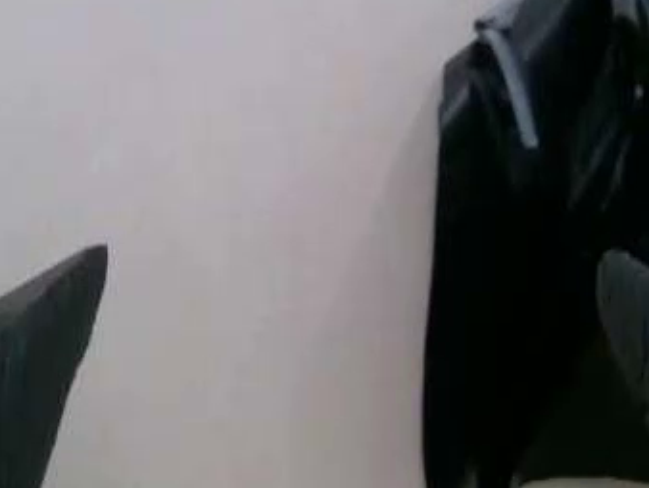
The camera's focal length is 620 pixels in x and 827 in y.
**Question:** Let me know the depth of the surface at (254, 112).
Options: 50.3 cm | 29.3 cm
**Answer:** 50.3 cm

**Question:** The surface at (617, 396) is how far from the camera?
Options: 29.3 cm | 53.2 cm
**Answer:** 53.2 cm

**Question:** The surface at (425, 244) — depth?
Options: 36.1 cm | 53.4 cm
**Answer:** 53.4 cm

